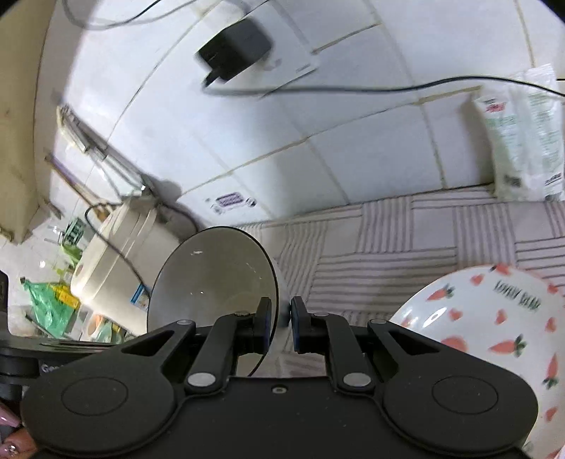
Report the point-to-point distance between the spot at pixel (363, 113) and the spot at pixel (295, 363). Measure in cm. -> approximately 29 centimetres
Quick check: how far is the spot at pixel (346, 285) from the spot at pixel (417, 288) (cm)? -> approximately 9 centimetres
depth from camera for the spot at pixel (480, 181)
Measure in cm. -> approximately 25 centimetres
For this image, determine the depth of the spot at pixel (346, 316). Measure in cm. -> approximately 27 centimetres
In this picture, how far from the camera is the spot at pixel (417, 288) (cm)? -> approximately 24 centimetres
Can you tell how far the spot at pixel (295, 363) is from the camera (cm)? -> approximately 27 centimetres
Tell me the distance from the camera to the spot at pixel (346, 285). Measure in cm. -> approximately 30 centimetres
